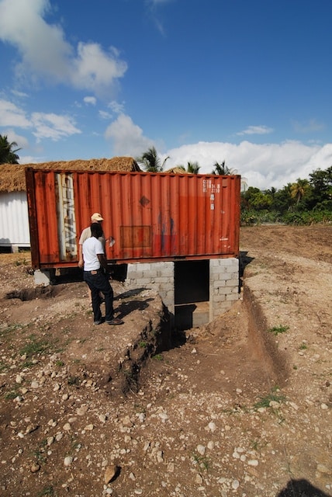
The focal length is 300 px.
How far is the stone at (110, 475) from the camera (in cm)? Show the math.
Opposite edges: (113, 464), (106, 484)
Physical size: about 19.8 cm
Size in the image = sqrt((113 - 106)^2 + (484 - 464)^2) = 21 px
Distance from the camera = focal length * physical size / size in the image = 300 * 19.8 / 21 = 282.9 cm
